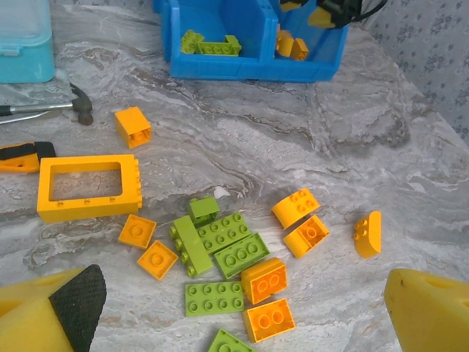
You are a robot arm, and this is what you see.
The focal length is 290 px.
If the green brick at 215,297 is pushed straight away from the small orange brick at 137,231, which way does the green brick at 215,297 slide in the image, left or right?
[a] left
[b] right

b

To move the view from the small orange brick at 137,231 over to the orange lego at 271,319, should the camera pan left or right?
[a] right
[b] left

a

